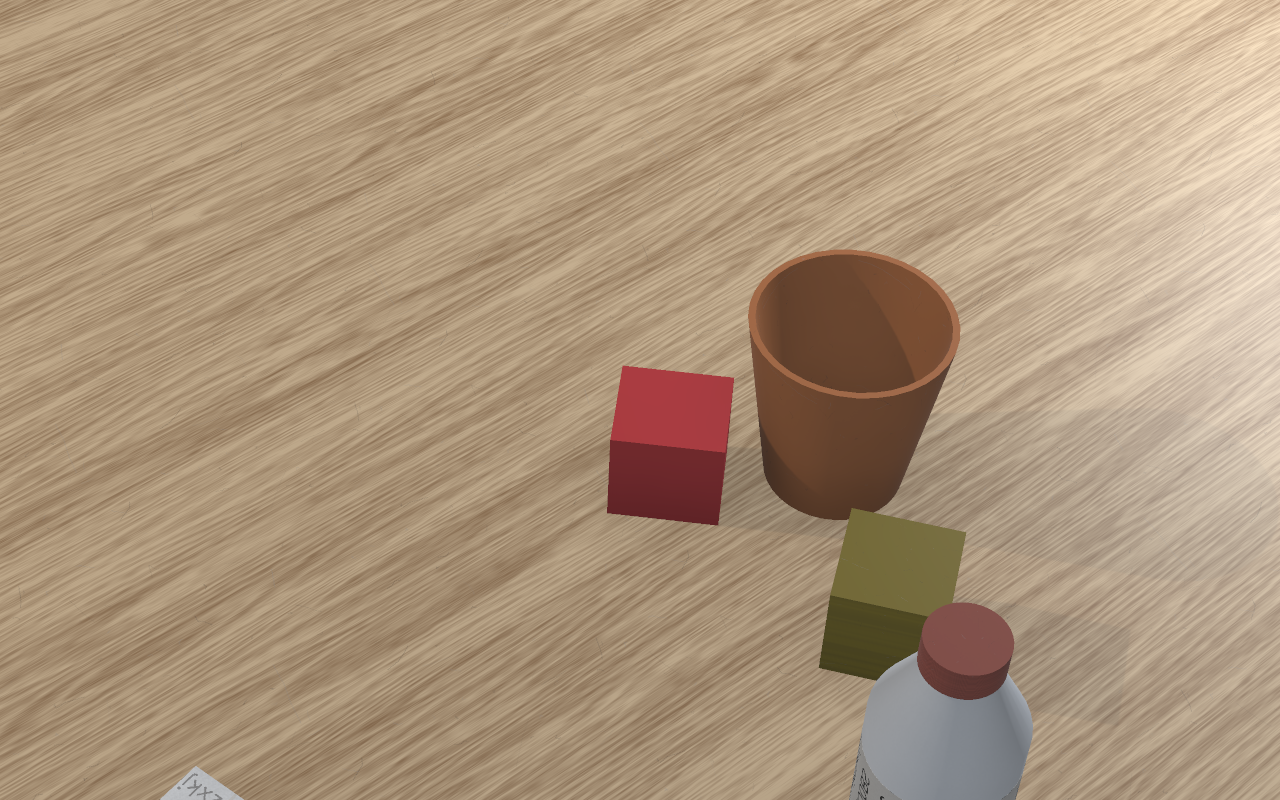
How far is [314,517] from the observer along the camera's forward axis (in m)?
0.965

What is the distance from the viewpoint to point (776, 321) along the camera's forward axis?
0.964 m

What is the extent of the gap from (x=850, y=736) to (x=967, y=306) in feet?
0.831

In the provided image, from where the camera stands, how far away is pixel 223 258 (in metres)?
1.071

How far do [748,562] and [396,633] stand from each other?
0.487ft

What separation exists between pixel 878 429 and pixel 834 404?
0.026 meters

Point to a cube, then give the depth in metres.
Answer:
(886, 591), 0.890 metres

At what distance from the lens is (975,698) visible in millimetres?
749

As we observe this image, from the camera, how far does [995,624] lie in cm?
75.5

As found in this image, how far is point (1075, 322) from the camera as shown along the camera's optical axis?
106.4cm

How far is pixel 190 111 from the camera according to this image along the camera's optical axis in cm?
114.4

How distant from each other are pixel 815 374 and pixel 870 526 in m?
0.105

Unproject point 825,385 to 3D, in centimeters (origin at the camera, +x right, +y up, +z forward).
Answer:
(8.0, 0.6, 100.2)

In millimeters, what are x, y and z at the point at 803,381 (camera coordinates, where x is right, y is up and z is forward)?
(64, 7, 908)

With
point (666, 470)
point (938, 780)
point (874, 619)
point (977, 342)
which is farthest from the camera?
point (977, 342)

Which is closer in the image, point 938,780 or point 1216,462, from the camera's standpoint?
point 938,780

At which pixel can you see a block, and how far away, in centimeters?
(669, 445), 93.9 centimeters

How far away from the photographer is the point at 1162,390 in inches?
40.79

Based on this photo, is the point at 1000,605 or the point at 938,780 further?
the point at 1000,605
